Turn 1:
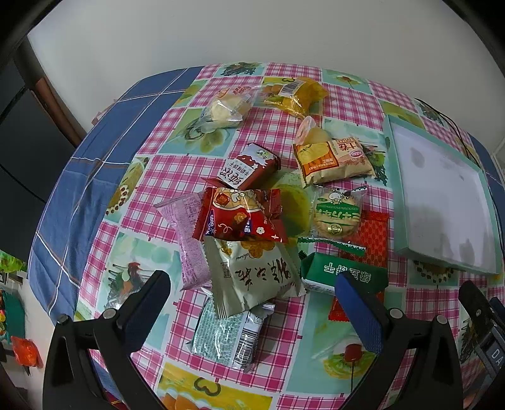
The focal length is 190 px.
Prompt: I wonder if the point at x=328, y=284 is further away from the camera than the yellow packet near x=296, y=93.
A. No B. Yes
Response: A. No

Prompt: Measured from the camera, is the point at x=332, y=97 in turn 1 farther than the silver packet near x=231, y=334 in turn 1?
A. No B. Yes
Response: B. Yes

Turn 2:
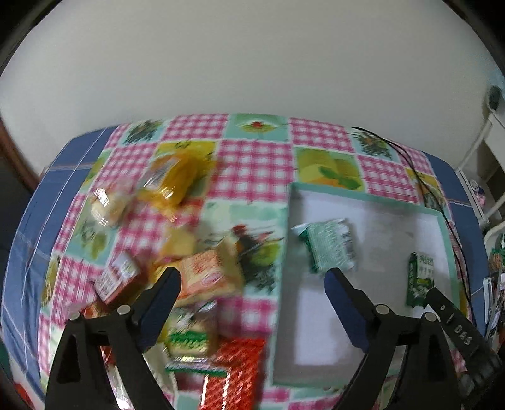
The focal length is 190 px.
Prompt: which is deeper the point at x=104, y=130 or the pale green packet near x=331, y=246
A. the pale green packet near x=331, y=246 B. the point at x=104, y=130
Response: B. the point at x=104, y=130

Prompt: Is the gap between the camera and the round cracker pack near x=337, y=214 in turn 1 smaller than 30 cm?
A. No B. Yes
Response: B. Yes

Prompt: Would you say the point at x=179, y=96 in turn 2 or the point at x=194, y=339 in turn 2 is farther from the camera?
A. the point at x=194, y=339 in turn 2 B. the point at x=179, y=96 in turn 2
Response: B. the point at x=179, y=96 in turn 2

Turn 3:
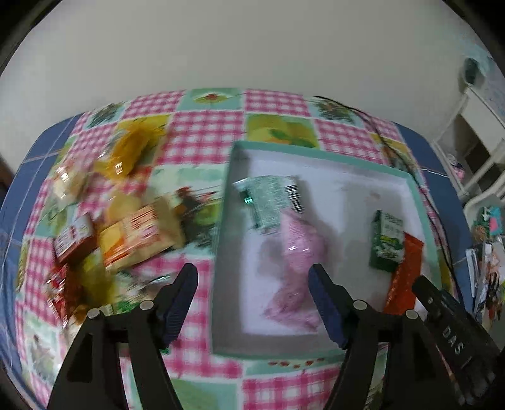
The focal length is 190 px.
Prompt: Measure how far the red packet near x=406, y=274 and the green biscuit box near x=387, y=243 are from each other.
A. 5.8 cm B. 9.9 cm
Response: A. 5.8 cm

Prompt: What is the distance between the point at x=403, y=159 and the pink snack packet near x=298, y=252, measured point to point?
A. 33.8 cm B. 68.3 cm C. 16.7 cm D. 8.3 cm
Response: A. 33.8 cm

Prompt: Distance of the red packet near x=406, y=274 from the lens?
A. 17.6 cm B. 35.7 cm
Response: A. 17.6 cm

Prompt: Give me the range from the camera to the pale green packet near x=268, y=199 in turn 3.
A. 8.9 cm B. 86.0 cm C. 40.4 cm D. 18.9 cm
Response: D. 18.9 cm

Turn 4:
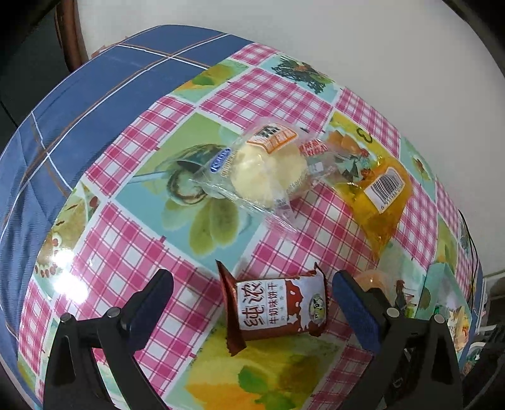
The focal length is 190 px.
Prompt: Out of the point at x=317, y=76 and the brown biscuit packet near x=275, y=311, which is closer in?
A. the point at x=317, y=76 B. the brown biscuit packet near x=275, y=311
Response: B. the brown biscuit packet near x=275, y=311

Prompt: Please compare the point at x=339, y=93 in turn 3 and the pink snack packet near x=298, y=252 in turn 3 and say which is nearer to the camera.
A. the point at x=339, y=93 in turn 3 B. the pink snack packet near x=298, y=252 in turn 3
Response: B. the pink snack packet near x=298, y=252 in turn 3

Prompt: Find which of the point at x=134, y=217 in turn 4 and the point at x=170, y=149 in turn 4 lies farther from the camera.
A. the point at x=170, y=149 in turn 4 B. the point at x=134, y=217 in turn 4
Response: A. the point at x=170, y=149 in turn 4

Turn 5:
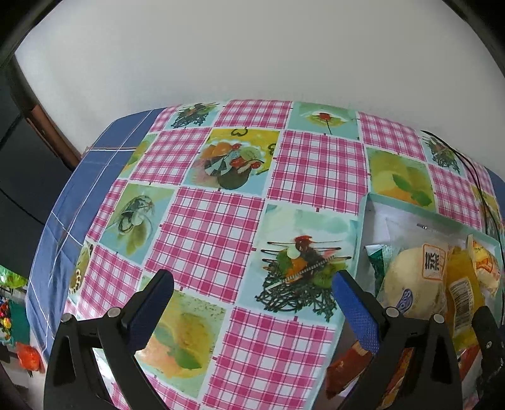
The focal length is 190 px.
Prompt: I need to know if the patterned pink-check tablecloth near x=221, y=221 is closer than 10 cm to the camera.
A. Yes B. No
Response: B. No

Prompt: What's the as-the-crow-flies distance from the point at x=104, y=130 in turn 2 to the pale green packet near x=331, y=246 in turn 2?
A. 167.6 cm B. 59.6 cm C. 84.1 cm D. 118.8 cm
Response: B. 59.6 cm

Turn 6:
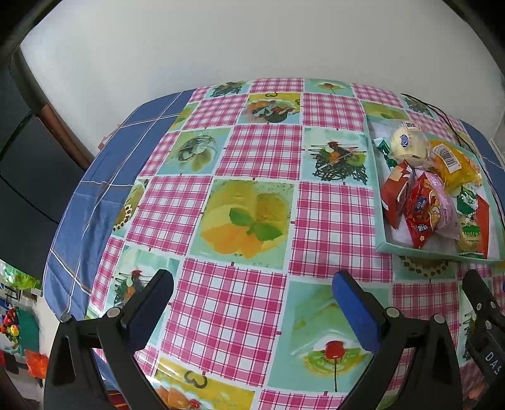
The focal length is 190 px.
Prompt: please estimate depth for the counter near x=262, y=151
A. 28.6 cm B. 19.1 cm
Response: A. 28.6 cm

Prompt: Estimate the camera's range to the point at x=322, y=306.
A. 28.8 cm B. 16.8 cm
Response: B. 16.8 cm

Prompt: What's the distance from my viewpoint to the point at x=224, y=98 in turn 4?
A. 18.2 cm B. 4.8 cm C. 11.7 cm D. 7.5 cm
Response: A. 18.2 cm

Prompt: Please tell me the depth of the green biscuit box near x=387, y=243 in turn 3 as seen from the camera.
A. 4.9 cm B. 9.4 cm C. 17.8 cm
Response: C. 17.8 cm

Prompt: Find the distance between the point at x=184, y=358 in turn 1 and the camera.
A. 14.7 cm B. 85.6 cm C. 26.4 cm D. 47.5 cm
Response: A. 14.7 cm

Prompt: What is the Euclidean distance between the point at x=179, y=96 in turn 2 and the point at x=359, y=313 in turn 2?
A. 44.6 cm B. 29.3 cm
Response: A. 44.6 cm

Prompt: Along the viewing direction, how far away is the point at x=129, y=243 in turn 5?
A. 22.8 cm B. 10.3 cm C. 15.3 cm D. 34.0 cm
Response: A. 22.8 cm

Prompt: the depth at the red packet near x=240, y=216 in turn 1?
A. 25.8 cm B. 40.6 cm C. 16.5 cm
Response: C. 16.5 cm

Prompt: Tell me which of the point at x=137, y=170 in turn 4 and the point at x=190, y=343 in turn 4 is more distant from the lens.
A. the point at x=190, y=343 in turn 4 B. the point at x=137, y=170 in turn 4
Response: B. the point at x=137, y=170 in turn 4

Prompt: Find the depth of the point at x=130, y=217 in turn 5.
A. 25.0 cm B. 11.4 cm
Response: A. 25.0 cm

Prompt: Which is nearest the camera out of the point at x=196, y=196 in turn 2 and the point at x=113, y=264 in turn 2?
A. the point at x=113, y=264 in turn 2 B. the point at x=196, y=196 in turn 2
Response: A. the point at x=113, y=264 in turn 2

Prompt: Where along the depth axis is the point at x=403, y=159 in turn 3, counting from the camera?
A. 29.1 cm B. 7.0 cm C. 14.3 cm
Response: A. 29.1 cm

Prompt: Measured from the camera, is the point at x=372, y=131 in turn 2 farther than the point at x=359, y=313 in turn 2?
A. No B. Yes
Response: B. Yes

